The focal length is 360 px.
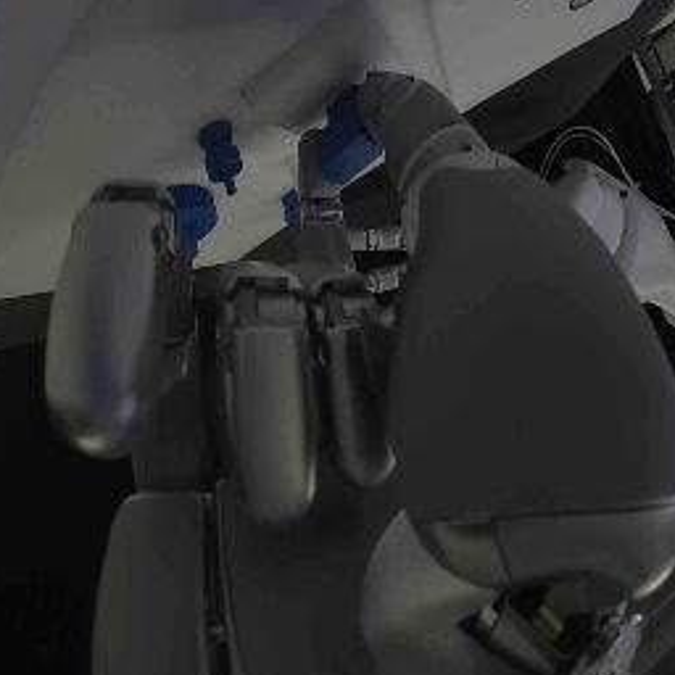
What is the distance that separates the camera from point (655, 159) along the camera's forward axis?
3.099ft

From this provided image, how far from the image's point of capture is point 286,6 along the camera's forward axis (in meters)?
0.078

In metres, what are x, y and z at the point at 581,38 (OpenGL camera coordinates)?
(0.163, 0.156, -0.161)

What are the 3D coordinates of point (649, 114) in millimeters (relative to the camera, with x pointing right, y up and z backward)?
(1250, 652, -916)

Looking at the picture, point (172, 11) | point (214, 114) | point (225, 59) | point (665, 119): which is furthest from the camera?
point (665, 119)

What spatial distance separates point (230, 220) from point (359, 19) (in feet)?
0.515

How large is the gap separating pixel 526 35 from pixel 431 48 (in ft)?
0.187

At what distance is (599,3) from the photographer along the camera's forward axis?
117mm

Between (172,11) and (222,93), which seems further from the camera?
(222,93)

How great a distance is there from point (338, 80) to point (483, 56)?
8.3 centimetres

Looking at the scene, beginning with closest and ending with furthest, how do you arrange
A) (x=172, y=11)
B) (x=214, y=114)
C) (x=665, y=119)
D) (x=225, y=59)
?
(x=172, y=11) < (x=225, y=59) < (x=214, y=114) < (x=665, y=119)

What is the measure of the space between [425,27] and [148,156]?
11.4 centimetres

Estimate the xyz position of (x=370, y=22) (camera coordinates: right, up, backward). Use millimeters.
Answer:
(8, 77, -90)

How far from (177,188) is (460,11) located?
132mm

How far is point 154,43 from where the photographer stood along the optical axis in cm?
7.0

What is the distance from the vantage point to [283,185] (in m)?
0.213

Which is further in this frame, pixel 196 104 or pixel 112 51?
pixel 196 104

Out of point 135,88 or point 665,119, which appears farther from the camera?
point 665,119

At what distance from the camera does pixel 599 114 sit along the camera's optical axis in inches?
42.09

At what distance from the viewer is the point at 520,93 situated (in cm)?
24.4

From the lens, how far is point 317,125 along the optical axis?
13.8 cm

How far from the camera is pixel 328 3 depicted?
8.3 cm

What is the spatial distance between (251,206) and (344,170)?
10.3 centimetres
